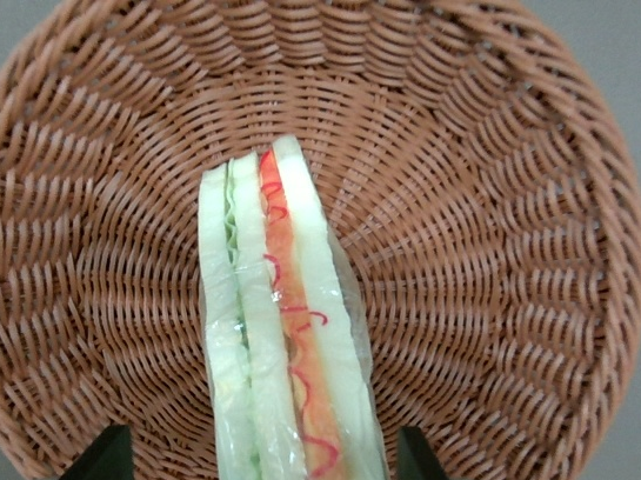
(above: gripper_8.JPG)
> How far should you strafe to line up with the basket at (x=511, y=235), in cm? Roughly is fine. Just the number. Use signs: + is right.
11
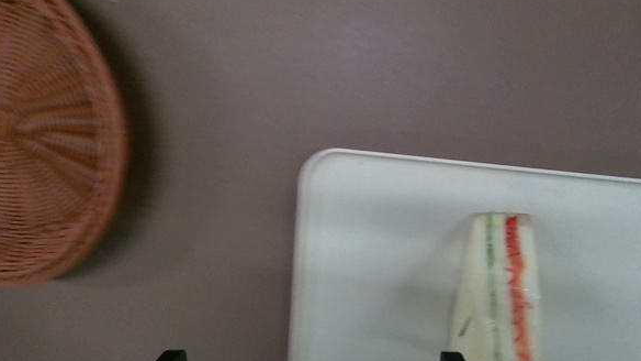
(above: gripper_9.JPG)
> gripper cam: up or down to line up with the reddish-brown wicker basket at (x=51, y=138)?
up
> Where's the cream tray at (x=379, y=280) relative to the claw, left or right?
right
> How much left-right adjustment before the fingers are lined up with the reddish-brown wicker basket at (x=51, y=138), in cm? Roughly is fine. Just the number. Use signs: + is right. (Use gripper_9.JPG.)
-27
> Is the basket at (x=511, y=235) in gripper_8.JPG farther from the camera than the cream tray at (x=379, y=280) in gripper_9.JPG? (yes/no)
no
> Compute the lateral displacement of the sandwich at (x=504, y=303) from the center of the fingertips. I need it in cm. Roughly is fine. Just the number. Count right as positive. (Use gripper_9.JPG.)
13
